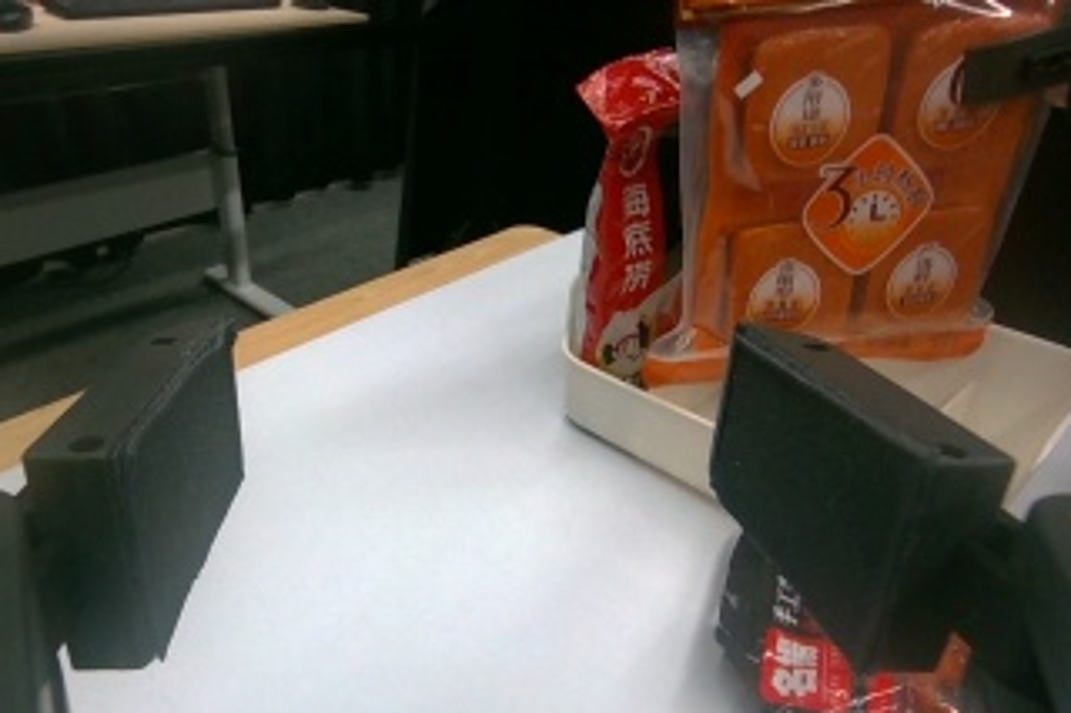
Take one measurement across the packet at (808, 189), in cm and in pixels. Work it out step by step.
Physical size ≈ 15.3 cm
Endpoints: (683, 177), (1010, 209)
Apparent size = √((1010 − 683)² + (209 − 177)²) = 329 px
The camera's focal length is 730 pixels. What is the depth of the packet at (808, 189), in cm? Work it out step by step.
Distance = focal length × physical size ÷ apparent size = 730 × 15.3 ÷ 329 = 33.9 cm
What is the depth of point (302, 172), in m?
2.59
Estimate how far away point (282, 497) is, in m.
0.39
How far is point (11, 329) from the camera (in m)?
1.83
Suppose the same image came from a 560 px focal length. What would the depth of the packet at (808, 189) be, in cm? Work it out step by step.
Distance = focal length × physical size ÷ apparent size = 560 × 15.3 ÷ 329 = 26.0 cm
